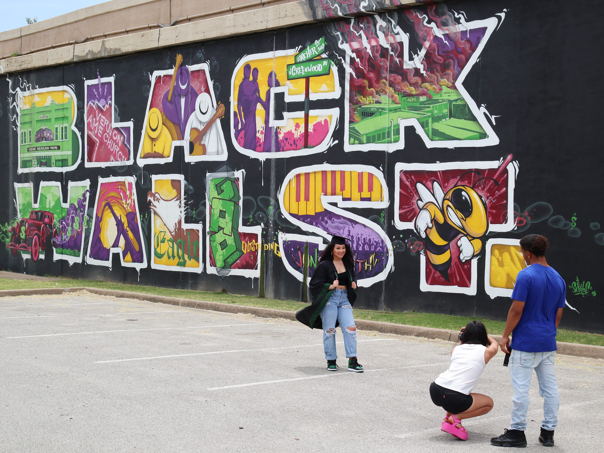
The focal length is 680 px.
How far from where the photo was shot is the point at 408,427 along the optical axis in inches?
236

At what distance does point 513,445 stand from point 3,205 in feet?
80.7

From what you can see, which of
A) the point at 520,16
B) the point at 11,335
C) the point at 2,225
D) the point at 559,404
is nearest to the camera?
the point at 559,404

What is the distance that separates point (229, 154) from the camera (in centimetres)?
1880

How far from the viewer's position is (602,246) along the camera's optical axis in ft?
39.9

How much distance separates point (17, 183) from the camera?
2559 cm

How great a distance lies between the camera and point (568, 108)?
12684 mm

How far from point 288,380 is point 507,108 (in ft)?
26.9

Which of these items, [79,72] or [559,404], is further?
[79,72]

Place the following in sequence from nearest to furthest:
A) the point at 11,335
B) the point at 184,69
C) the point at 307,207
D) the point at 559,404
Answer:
the point at 559,404 → the point at 11,335 → the point at 307,207 → the point at 184,69

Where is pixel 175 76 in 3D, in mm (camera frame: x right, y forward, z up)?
(-3795, 20306, 4470)

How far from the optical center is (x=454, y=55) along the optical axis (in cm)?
1434

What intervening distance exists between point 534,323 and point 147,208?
16.9 m

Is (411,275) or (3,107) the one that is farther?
(3,107)

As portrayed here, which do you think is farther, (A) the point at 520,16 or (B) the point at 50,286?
(B) the point at 50,286

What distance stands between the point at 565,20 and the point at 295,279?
8.61 metres

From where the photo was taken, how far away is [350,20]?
635 inches

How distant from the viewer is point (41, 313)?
13.7 m

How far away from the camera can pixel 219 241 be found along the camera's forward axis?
19021mm

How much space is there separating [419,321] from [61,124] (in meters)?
16.3

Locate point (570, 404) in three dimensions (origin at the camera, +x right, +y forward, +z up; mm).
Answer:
(2795, 7060, -1847)

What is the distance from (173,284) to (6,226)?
373 inches

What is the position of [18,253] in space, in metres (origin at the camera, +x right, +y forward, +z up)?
(-10.65, 25.52, -1.03)
